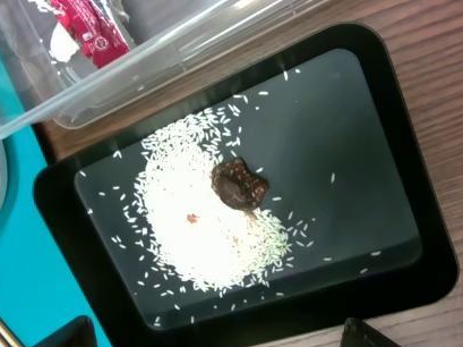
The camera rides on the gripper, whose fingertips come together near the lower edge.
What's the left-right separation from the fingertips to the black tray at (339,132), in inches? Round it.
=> 3 inches right
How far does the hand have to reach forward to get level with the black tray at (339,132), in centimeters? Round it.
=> 19 centimeters
